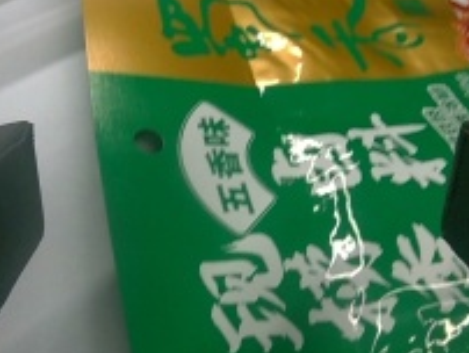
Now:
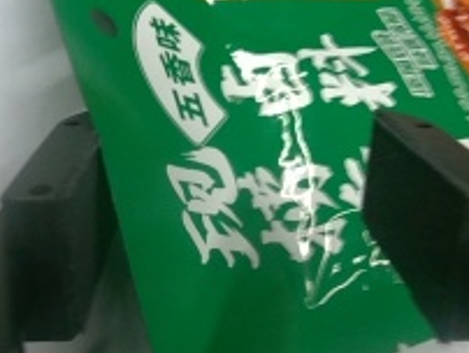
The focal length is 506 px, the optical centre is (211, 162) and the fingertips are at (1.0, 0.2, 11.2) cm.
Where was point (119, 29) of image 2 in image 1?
[164, 141]
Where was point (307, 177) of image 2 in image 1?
[358, 254]
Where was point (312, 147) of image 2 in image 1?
[362, 225]
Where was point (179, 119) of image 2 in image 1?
[222, 213]
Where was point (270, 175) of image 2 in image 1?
[321, 253]
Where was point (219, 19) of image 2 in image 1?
[270, 106]
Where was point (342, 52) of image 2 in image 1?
[392, 130]
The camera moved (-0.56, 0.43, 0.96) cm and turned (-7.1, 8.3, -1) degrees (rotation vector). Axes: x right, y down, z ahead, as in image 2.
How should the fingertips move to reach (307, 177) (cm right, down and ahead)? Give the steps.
Match in image 1: (358, 254)
Lens distortion: small
Without the rotation = (358, 254) rotated by (7.1, -8.3, 1) degrees = (279, 190)
Parallax in x = 279 - 307 = -28 px
Pixels from centre = 279 - 211 = 68 px
Depth = (focal length * move right - pixels from centre * move ahead) / parallax = (506 * (-0.56) - 68 * 0.96) / (-28) = (-283.36 - 65.28) / (-28) = -348.64 / (-28) = 12.5 cm
Right of the camera = (x - centre x) * depth / focal length = (307 - 211) * 12.5 / 506 = 2.4 cm
Down from the camera = (y - centre y) * depth / focal length = (177 - 162) * 12.5 / 506 = 0.4 cm
Offset = (right, down, depth) - fingertips = (2.4, 0.4, 12.5) - (1.0, 0.2, 11.2) = (1.4, 0.2, 1.3) cm
Between the fingers? maybe
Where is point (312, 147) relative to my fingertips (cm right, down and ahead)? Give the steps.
Match in image 1: (362, 225)
Lens distortion: small
Without the rotation = (362, 225) rotated by (7.1, -8.3, 1) degrees = (284, 163)
Parallax in x = 284 - 312 = -28 px
Pixels from centre = 284 - 211 = 73 px
Depth = (focal length * move right - pixels from centre * move ahead) / parallax = (506 * (-0.56) - 73 * 0.96) / (-28) = (-283.36 - 70.08) / (-28) = -353.44 / (-28) = 12.6 cm
Right of the camera = (x - centre x) * depth / focal length = (312 - 211) * 12.6 / 506 = 2.5 cm
Down from the camera = (y - centre y) * depth / focal length = (147 - 162) * 12.6 / 506 = -0.4 cm
Offset = (right, down, depth) - fingertips = (2.5, -0.4, 12.6) - (1.0, 0.2, 11.2) = (1.5, -0.6, 1.4) cm
Between the fingers? no
